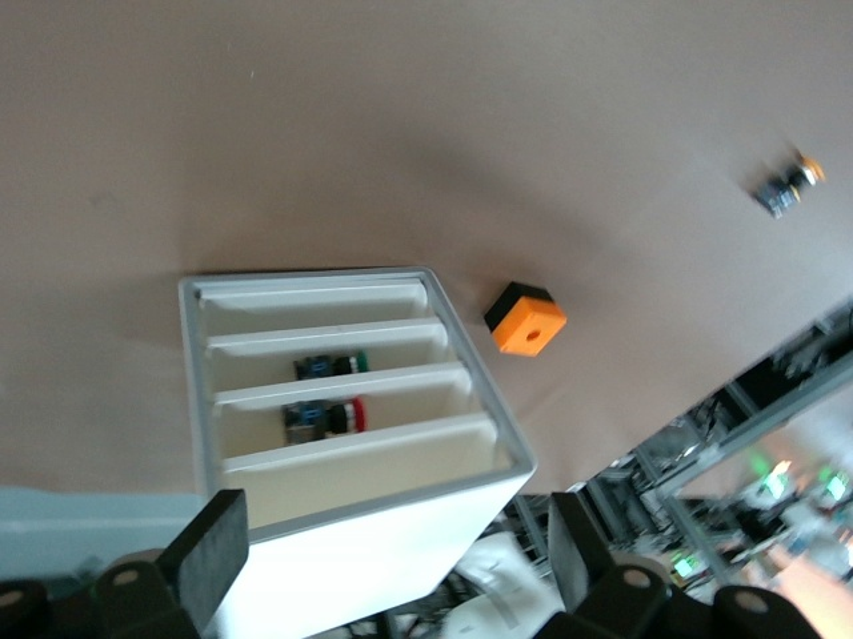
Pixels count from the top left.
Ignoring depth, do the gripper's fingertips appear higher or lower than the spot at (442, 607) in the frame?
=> Higher.
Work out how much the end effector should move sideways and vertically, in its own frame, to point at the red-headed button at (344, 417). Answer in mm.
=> 75 millimeters to the left; 59 millimeters down.
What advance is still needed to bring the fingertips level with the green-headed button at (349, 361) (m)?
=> 0.404 meters.
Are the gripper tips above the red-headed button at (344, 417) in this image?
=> No.
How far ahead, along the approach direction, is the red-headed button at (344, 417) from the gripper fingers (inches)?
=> 13.4 inches.
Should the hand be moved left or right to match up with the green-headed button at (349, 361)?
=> Left.
